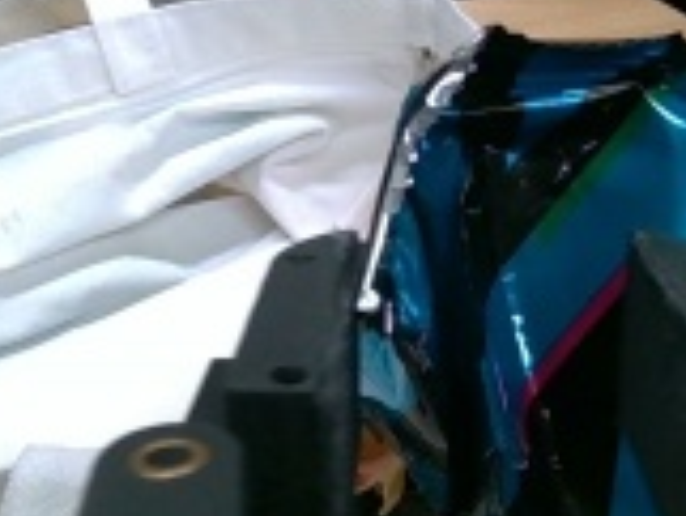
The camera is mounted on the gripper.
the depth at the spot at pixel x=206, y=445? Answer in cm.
Its depth is about 7.1 centimeters.
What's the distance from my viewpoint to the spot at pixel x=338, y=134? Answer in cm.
Roughly 38.4 centimeters.
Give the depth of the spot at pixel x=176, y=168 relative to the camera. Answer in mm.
It's about 368 millimeters away.
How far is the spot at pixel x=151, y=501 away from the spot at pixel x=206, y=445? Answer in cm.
approx 0.7 centimeters
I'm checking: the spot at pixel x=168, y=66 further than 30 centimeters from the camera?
Yes
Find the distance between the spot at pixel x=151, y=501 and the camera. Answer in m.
That's 0.065 meters.
